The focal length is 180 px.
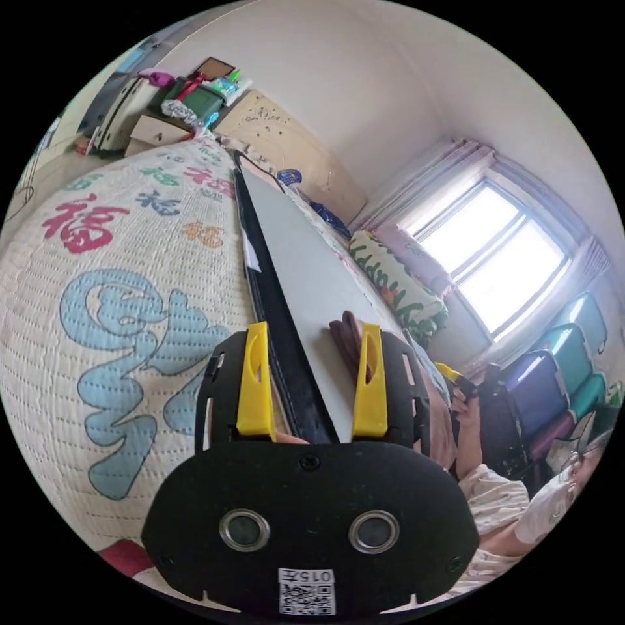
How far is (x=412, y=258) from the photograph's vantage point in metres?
1.577

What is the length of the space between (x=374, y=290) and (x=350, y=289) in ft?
2.468

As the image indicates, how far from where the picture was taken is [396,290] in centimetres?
145.9

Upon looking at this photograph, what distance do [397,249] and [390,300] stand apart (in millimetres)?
641

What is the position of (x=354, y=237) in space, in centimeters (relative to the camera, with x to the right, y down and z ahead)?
(41.8, -90.5, 190.1)

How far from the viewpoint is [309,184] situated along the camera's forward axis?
7.341 feet

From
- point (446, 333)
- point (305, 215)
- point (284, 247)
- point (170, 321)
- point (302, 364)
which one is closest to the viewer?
point (170, 321)

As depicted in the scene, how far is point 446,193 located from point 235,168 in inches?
106.87

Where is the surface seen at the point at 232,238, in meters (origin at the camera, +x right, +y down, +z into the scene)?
(-0.180, -0.169, 0.340)

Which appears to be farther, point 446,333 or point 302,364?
point 446,333

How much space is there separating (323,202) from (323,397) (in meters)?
3.013

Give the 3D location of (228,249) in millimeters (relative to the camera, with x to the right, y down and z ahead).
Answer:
(-171, -134, 312)

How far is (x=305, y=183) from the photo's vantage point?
221.2 centimetres

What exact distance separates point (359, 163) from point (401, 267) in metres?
2.043

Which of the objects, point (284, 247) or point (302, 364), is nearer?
point (302, 364)

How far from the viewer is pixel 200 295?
0.699 feet

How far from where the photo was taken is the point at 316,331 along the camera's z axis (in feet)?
1.102

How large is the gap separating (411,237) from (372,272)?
26.57 inches

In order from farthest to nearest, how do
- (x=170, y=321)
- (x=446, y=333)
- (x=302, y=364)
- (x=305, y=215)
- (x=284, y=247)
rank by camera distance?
(x=446, y=333) > (x=305, y=215) > (x=284, y=247) > (x=302, y=364) > (x=170, y=321)

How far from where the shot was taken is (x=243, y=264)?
1.053 feet

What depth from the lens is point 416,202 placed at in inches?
80.71

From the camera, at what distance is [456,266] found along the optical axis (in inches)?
79.71

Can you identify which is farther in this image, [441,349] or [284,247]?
[441,349]
